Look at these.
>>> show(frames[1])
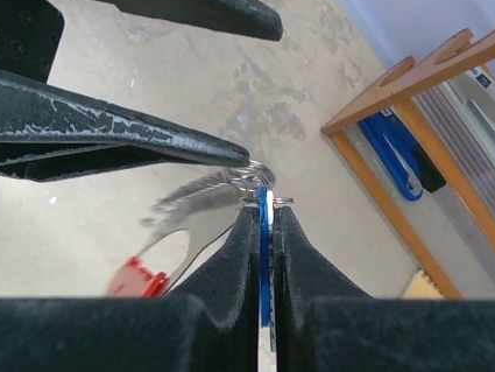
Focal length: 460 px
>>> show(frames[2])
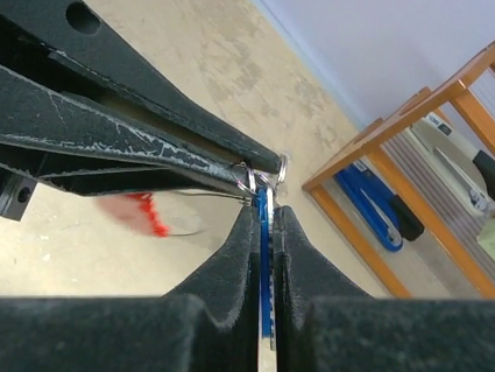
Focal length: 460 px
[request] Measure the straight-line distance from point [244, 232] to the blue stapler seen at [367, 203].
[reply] Around 22.2 inches, point to point.
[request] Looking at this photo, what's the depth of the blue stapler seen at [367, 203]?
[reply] Somewhere near 25.8 inches.
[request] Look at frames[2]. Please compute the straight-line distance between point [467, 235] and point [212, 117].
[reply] 19.3 inches or so.
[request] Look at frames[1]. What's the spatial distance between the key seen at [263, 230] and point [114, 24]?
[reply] The distance is about 19.2 inches.
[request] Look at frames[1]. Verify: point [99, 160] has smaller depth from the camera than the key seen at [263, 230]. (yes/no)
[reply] No
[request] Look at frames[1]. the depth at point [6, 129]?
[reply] The camera is 4.2 inches from point [6, 129].
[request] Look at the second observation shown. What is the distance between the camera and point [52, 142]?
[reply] 4.9 inches from the camera.
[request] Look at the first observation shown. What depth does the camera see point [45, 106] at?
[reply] Looks like 4.4 inches.
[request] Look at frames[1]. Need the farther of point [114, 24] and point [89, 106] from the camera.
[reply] Point [114, 24] is the more distant one.
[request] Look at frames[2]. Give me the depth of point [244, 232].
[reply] I'd say 4.6 inches.
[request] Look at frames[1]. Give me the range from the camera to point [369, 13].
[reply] I'd say 25.9 inches.
